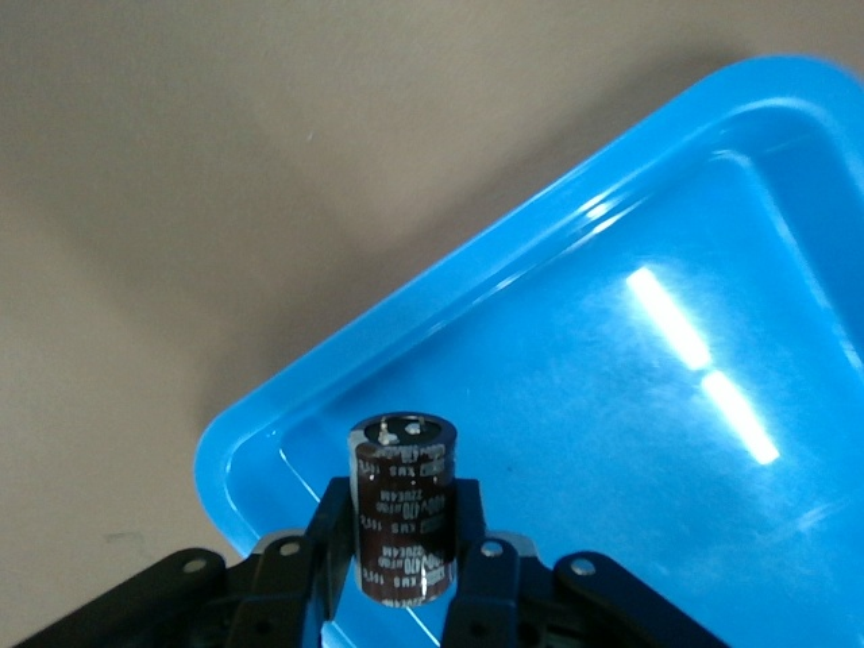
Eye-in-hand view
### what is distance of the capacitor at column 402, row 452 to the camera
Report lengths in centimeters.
13.8cm

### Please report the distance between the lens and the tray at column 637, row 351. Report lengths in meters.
0.194m

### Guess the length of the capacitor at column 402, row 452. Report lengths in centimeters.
5.3cm

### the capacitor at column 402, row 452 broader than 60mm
No

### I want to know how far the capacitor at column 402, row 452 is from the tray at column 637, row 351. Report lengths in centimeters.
10.4cm

